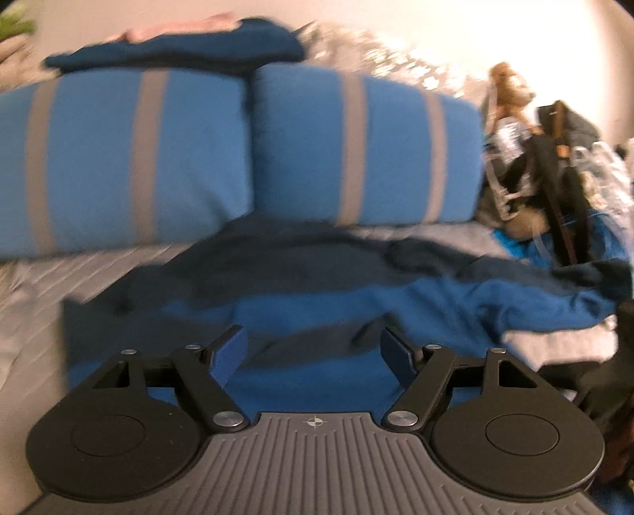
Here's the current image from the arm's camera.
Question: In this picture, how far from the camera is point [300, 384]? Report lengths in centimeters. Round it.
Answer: 25 cm.

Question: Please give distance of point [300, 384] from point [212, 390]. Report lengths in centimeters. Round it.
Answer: 20 cm.

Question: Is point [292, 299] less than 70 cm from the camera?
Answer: Yes.

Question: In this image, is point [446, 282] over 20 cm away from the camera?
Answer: Yes.

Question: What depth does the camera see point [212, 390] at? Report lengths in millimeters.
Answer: 68 mm.

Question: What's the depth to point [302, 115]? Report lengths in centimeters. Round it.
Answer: 47 cm.

